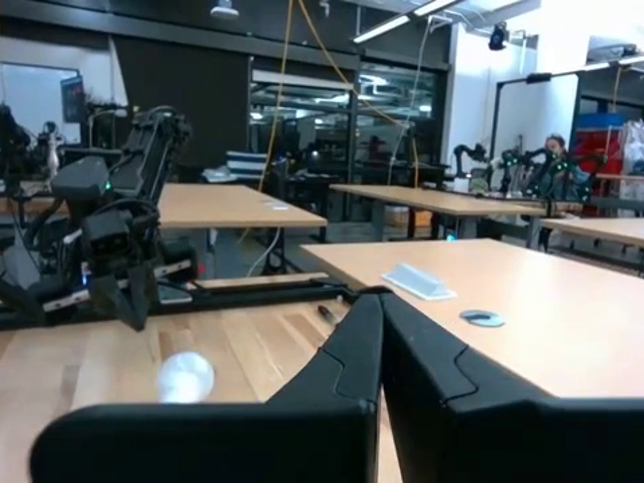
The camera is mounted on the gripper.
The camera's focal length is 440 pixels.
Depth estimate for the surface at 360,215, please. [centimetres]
469.6 cm
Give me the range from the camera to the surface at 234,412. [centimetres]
3.6 cm
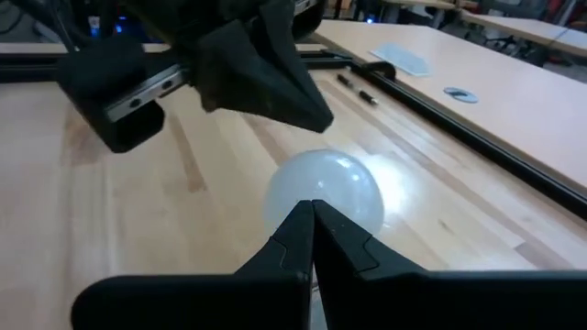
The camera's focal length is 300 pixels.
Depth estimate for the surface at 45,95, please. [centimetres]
42.3 cm
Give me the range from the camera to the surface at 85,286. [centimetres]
22.2 cm
